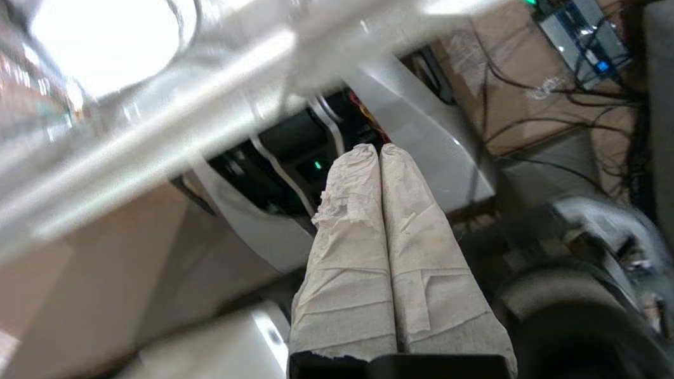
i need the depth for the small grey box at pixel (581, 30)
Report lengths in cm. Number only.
81.1
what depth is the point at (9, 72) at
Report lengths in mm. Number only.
423
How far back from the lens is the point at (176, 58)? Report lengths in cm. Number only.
44.1
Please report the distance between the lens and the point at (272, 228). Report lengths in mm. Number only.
918
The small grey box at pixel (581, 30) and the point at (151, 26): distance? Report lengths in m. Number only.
0.804
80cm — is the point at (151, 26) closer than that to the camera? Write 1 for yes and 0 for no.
1
